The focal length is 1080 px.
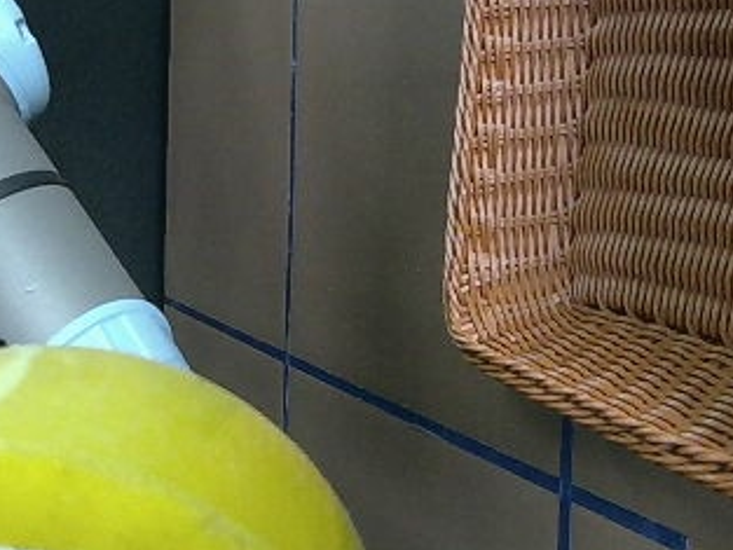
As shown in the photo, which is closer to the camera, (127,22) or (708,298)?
(708,298)

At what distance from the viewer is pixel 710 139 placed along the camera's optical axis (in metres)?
0.511

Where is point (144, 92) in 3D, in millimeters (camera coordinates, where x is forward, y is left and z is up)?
(1320, 277, 227)

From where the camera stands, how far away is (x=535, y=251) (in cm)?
60.1

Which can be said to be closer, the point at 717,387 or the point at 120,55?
the point at 717,387

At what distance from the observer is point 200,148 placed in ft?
3.955

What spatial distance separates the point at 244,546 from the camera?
0.433 ft

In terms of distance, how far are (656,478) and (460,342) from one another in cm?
11.6

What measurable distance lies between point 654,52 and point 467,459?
0.300 metres

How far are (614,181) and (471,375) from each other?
0.629ft

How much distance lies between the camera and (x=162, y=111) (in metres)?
1.333

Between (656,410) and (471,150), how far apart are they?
0.172m

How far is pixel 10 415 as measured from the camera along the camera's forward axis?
13.9 cm

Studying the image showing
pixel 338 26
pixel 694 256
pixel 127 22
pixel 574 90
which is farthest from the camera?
pixel 127 22

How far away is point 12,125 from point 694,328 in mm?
320

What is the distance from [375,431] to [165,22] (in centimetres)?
69.9

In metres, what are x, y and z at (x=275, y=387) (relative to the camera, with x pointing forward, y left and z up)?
(1.014, 0.085, -0.104)

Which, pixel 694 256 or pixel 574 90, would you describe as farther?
pixel 574 90

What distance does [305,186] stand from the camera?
944 mm

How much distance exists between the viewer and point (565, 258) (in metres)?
0.601

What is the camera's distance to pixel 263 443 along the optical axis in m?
0.163

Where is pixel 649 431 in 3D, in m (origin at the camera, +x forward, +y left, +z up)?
(0.470, -0.116, -0.064)

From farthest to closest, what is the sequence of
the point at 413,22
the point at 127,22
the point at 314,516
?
the point at 127,22
the point at 413,22
the point at 314,516
